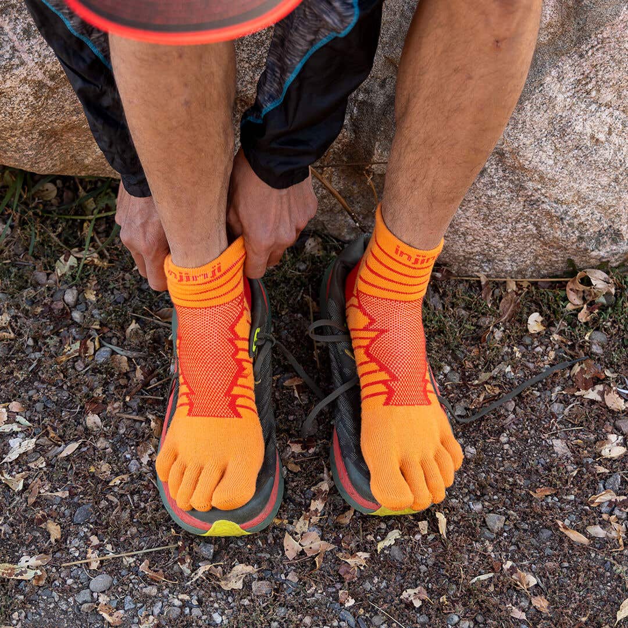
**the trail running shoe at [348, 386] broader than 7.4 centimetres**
Yes.

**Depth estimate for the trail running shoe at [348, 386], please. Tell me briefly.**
Close to 91.2 centimetres.

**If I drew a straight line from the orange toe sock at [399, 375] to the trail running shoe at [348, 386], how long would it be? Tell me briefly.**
They're about 5.7 centimetres apart.

